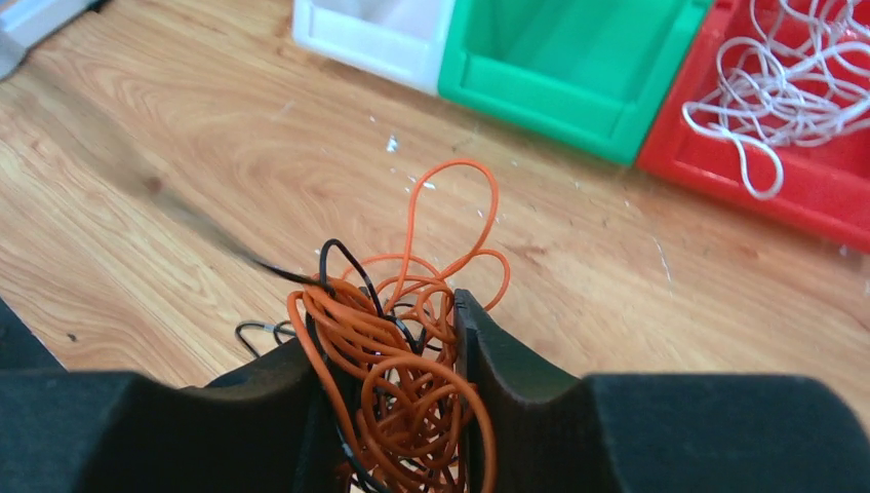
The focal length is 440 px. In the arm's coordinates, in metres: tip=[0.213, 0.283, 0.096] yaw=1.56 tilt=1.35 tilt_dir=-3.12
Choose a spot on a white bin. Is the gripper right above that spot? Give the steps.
White bin: pixel (382, 36)
Spot straight below the gripper: (446, 361)
Offset right in the image ≈ -0.032 m
Offset up in the image ≈ 0.193 m
Image right, in the arm's axes = (cos(yaw), sin(yaw)) = (cos(1.56), sin(1.56)) = (0.011, 1.000)
Image up, in the arm's axes = (-sin(yaw), cos(yaw)) = (-1.000, 0.011)
Move = offset right * image right + offset up * image up = -0.032 * (0.011, 1.000) + 0.193 * (-1.000, 0.011) = (-0.193, -0.030) m
Goal = tip + move = (0.213, 0.283) + (-0.193, -0.030) = (0.020, 0.253) m
Length of the move = sqrt((-0.193)^2 + (-0.030)^2) = 0.195 m
Lined up (within 0.02 m)? 0.195 >= 0.02, so no
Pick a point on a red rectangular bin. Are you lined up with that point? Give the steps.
Red rectangular bin: pixel (820, 202)
Spot straight below the gripper: (446, 361)
Offset right in the image ≈ 0.172 m
Offset up in the image ≈ 0.055 m
Image right, in the arm's axes = (cos(yaw), sin(yaw)) = (cos(1.56), sin(1.56)) = (0.011, 1.000)
Image up, in the arm's axes = (-sin(yaw), cos(yaw)) = (-1.000, 0.011)
Move = offset right * image right + offset up * image up = 0.172 * (0.011, 1.000) + 0.055 * (-1.000, 0.011) = (-0.053, 0.173) m
Goal = tip + move = (0.213, 0.283) + (-0.053, 0.173) = (0.160, 0.456) m
Length of the move = sqrt((-0.053)^2 + 0.173^2) = 0.181 m
Lined up (within 0.02 m)? 0.181 >= 0.02, so no
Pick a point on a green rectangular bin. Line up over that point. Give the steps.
Green rectangular bin: pixel (563, 66)
Spot straight below the gripper: (446, 361)
Offset right in the image ≈ 0.083 m
Offset up in the image ≈ 0.193 m
Image right, in the arm's axes = (cos(yaw), sin(yaw)) = (cos(1.56), sin(1.56)) = (0.011, 1.000)
Image up, in the arm's axes = (-sin(yaw), cos(yaw)) = (-1.000, 0.011)
Move = offset right * image right + offset up * image up = 0.083 * (0.011, 1.000) + 0.193 * (-1.000, 0.011) = (-0.192, 0.085) m
Goal = tip + move = (0.213, 0.283) + (-0.192, 0.085) = (0.021, 0.368) m
Length of the move = sqrt((-0.192)^2 + 0.085^2) = 0.210 m
Lined up already (within 0.02 m)? 0.210 >= 0.02, so no
